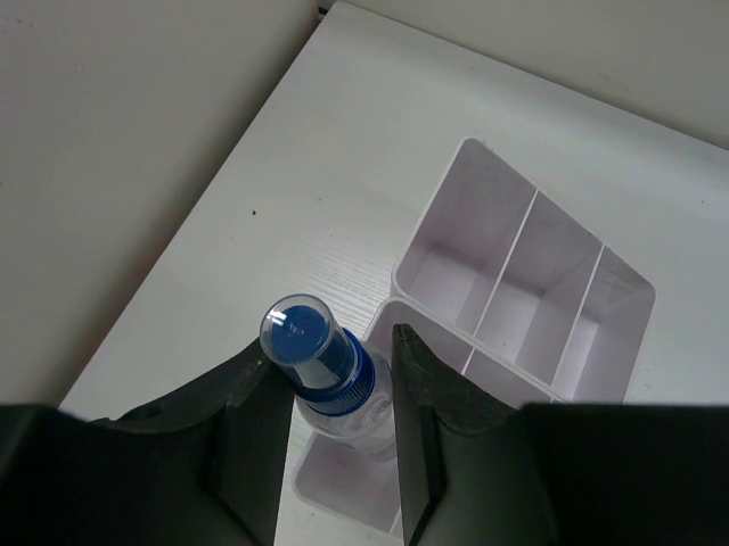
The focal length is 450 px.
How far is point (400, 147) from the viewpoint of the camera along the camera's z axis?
38.4 cm

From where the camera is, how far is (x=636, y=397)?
0.316 m

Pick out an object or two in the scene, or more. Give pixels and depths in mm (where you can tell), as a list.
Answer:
- box [507,262]
- tube [305,339]: 102 mm

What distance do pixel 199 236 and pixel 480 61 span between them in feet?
0.973

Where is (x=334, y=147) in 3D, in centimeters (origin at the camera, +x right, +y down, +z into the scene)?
(-2.2, -11.5, 38.6)

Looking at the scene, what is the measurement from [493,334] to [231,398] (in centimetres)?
27.8

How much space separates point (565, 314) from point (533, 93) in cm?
21.8

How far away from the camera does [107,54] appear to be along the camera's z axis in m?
0.254

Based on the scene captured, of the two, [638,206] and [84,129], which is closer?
[84,129]

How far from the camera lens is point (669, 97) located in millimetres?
362

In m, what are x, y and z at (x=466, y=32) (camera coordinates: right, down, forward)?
(0.096, -0.224, 0.398)

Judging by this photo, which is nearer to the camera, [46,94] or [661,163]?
[46,94]

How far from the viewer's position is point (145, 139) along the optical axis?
1.028 ft

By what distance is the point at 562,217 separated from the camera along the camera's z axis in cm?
25.5

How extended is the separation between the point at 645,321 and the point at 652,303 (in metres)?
0.012

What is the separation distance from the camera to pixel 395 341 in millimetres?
125

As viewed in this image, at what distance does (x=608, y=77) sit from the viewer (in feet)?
1.218

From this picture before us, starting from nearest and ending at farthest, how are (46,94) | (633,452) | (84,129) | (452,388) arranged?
(633,452), (452,388), (46,94), (84,129)
